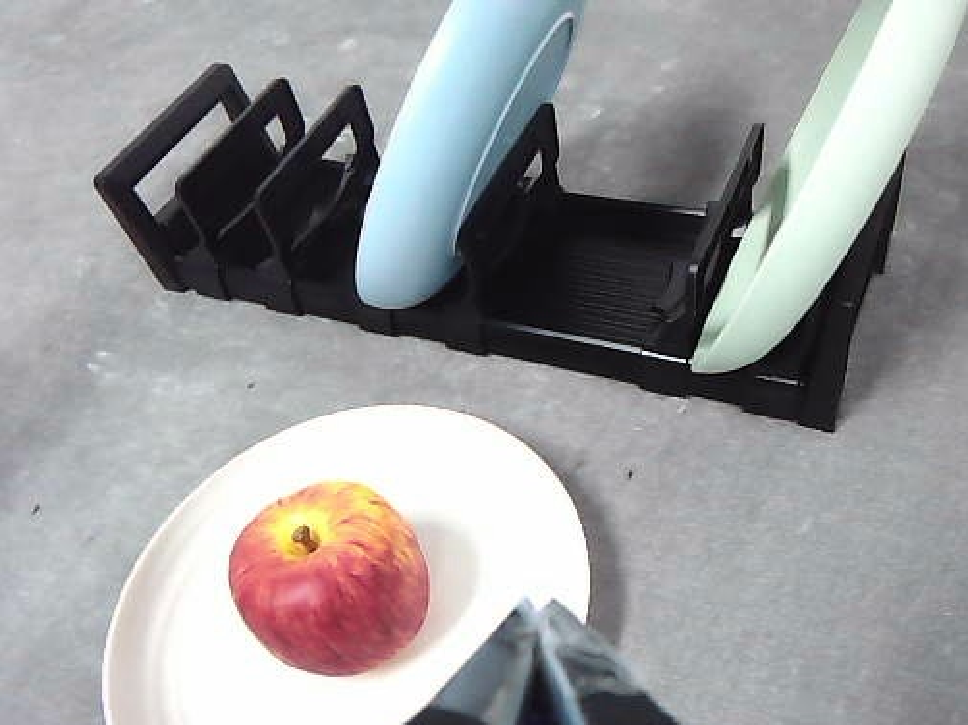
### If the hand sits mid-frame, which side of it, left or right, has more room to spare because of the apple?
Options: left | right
right

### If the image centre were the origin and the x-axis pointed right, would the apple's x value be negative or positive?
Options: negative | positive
negative

